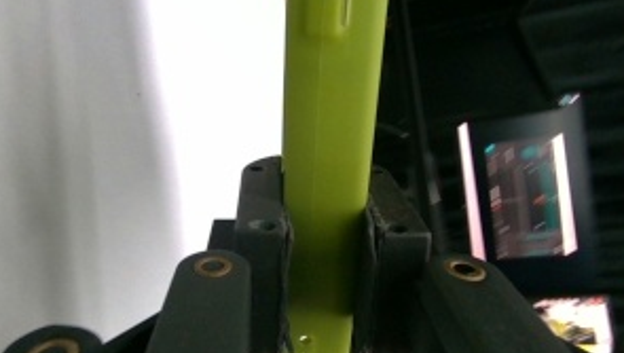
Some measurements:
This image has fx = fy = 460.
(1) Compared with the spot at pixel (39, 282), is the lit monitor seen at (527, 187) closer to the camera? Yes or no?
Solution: no
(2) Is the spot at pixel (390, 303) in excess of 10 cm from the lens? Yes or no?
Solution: no
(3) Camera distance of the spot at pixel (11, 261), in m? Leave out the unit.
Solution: 0.122
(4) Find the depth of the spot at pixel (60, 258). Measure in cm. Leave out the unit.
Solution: 13.9
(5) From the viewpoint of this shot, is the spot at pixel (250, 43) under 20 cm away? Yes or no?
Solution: no
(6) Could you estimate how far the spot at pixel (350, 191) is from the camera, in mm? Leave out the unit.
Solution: 79
